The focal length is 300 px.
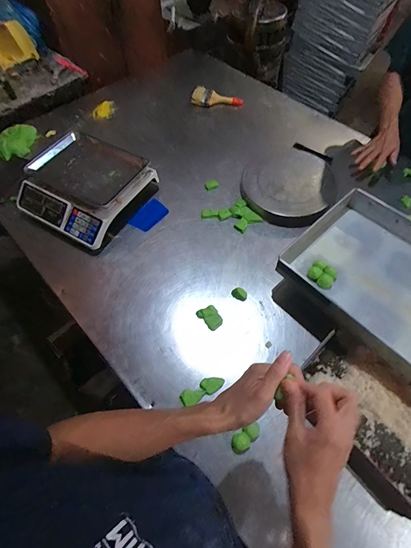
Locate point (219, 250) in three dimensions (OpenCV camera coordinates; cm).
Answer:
(4.2, -6.9, 89.2)

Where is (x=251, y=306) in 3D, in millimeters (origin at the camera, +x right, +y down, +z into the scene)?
(124, 87, 802)

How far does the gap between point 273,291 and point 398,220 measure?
15.14 inches

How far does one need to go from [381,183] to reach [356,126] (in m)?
1.423

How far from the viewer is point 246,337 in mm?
768

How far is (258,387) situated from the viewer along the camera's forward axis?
1.276 feet

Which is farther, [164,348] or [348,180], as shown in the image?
[348,180]

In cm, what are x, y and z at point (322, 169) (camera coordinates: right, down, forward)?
(38.2, -34.3, 97.3)

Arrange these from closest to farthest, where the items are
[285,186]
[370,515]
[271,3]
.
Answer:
1. [370,515]
2. [285,186]
3. [271,3]

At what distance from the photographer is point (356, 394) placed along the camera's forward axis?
66.7 cm

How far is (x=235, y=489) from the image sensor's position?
2.021 feet

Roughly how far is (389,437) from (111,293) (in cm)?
75.9

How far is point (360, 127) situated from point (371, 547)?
234.7 centimetres

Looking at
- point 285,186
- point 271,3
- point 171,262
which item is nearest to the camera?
point 171,262

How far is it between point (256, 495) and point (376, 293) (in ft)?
1.762

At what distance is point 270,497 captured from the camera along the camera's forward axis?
59.6 centimetres

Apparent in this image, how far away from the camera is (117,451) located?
0.387 metres

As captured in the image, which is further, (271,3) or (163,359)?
(271,3)

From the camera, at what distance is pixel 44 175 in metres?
0.927

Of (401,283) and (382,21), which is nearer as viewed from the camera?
(401,283)

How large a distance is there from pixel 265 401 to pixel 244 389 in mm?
30

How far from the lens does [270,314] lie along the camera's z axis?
788 millimetres

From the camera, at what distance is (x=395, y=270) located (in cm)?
76.9
